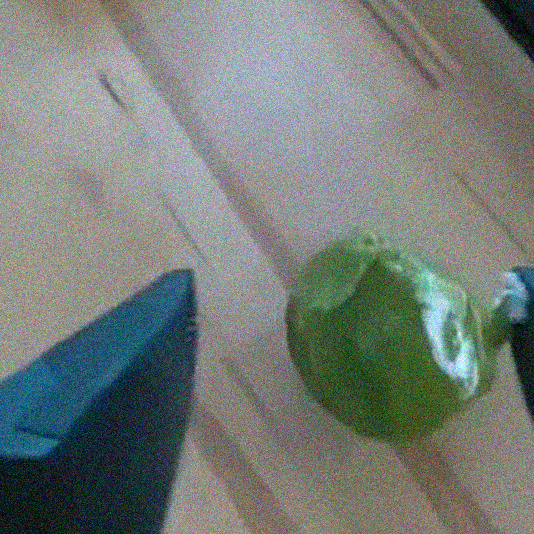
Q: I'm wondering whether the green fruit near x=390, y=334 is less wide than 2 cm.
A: No.
